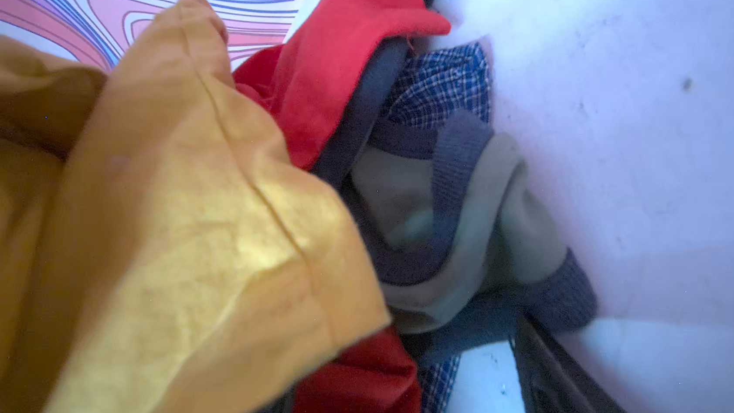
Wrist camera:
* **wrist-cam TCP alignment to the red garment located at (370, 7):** left 0.5 inches; up 3.4 inches
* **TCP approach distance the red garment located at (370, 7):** 3.4 inches
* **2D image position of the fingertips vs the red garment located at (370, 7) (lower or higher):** lower
